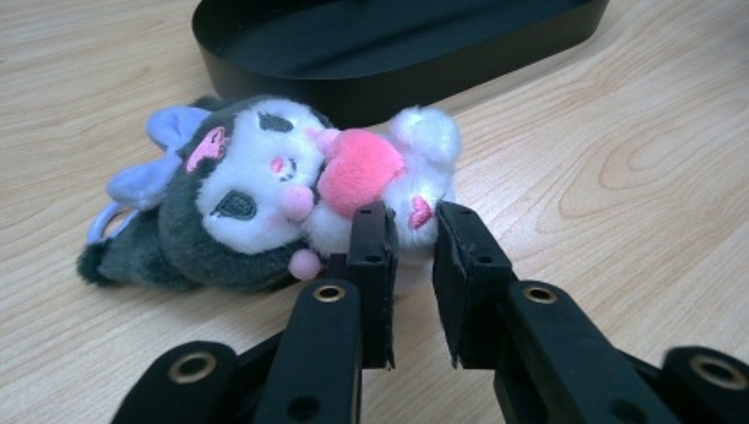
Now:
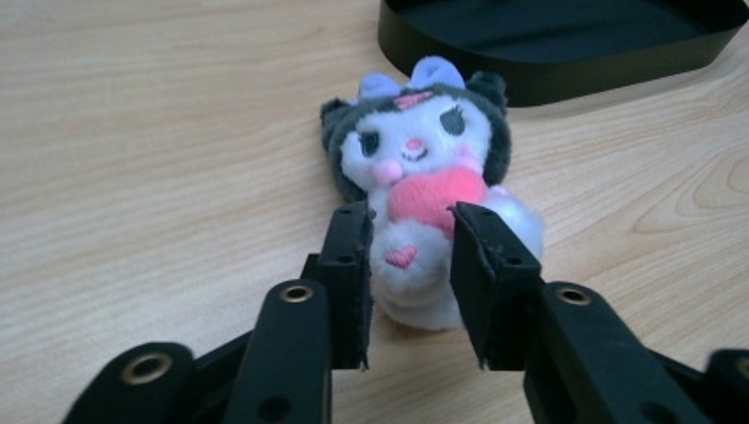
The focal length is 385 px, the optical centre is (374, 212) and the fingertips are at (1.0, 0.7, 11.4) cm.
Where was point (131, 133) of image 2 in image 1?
out of view
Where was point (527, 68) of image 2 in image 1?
[358, 83]
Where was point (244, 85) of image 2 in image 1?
[32, 158]
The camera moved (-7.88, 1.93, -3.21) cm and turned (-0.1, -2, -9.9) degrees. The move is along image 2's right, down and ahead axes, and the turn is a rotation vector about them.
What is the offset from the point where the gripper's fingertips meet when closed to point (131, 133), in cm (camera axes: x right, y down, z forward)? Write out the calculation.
Match in image 1: out of view, so can't triangulate
Depth by eye ≈ 19.4 cm
Right of the camera ≈ -12.4 cm
Down from the camera ≈ -4.0 cm
Offset = (right, down, depth) - fingertips = (-12.4, -4.0, 19.4) - (1.0, 0.7, 11.4) = (-13.4, -4.7, 8.0) cm
Between the fingers? no
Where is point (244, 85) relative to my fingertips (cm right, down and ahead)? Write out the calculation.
Match in image 1: (32, 158)
Lens distortion: small
Without the rotation = (32, 158) rotated by (0.1, 2, 9.9) degrees = (69, 104)
Disparity in x = 69 - 244 = -175 px
Pixels from centre = 69 - 374 = -305 px
Depth = (focal length × move right - pixels from centre × move ahead) / disparity = (385 × (-7.88) - (-305) × (-3.21)) / (-175) = (-3033.8 - 979.05) / (-175) = -4012.85 / (-175) = 22.9 cm
Right of the camera = (x - centre x) × depth / focal length = (244 - 374) × 22.9 / 385 = -7.7 cm
Down from the camera = (y - centre y) × depth / focal length = (85 - 212) × 22.9 / 385 = -7.6 cm
Offset = (right, down, depth) - fingertips = (-7.7, -7.6, 22.9) - (1.0, 0.7, 11.4) = (-8.7, -8.3, 11.5) cm
Between the fingers? no
